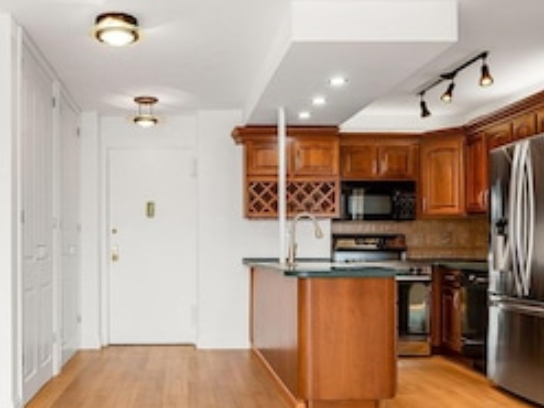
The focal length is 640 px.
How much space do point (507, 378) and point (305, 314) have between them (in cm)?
173

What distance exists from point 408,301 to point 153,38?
3589 mm

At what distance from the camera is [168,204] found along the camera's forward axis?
6.58 metres

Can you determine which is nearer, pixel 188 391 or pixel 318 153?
pixel 188 391

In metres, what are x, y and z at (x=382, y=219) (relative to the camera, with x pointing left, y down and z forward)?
(-1.10, 0.18, 6.83)

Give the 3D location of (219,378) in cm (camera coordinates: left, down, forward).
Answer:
(44, 140, 498)

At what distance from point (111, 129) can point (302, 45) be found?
334cm

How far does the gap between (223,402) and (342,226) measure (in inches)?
121

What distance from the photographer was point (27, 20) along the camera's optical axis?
381 cm

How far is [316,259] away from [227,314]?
106 cm

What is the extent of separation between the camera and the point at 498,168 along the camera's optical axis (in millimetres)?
4982

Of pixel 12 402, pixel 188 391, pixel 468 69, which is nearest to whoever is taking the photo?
pixel 12 402

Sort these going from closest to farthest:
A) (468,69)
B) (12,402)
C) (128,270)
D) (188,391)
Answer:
(12,402) → (188,391) → (468,69) → (128,270)

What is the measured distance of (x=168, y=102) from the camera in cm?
607

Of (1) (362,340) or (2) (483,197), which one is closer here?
(1) (362,340)

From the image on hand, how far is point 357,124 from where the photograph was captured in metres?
7.08

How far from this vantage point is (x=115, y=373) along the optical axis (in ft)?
16.6

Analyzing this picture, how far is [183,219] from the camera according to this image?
260 inches

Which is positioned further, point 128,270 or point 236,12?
point 128,270

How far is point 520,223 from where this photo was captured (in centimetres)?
460

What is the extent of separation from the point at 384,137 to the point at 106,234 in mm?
3022

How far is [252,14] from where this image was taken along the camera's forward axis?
3.86 metres

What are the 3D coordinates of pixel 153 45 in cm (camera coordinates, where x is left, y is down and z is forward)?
(83, -106, 433)
